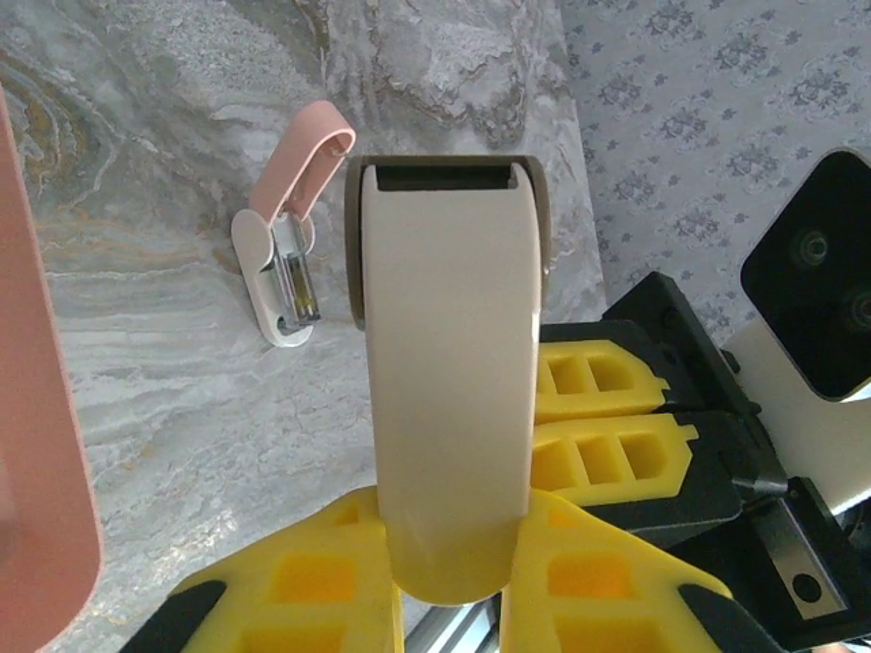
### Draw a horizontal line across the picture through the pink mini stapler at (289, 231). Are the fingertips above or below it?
below

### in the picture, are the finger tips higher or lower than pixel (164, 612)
higher

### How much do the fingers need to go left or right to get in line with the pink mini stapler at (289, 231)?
7.2cm left

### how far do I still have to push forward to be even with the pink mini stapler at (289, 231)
16.7cm

